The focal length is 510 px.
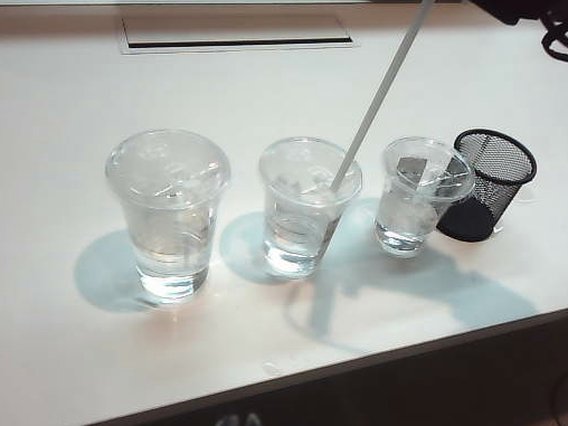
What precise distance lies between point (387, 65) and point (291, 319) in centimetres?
53.5

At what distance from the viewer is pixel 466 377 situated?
48.22 inches

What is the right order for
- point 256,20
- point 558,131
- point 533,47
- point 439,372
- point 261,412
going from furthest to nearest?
point 439,372
point 261,412
point 533,47
point 256,20
point 558,131

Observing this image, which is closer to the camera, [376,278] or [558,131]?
[376,278]

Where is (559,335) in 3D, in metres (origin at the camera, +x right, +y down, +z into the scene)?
(0.742, 0.332, 1.353)

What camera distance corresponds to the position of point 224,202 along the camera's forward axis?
1.938 ft

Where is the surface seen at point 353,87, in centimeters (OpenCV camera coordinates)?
(10.9, -19.5, 79.9)

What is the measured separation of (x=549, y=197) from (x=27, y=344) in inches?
25.15

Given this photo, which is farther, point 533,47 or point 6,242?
point 533,47

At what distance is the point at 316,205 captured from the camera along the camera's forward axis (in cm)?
43.8

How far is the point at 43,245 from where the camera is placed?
0.515 m

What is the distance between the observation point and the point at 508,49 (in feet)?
3.169

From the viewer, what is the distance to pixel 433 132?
74.7cm

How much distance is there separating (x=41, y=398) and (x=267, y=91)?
512mm

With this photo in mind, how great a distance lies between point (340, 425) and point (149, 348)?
30.33 inches

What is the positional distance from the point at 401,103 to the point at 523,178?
0.282 m

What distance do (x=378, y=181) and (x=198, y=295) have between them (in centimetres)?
28.6

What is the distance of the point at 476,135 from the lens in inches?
23.01

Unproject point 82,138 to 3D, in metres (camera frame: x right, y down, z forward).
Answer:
(-0.247, -0.092, 0.633)

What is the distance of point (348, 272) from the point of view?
545 mm

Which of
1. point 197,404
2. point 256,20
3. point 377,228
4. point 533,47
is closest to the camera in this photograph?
point 197,404

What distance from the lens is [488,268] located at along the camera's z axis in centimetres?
57.7

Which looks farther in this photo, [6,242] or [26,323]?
[6,242]
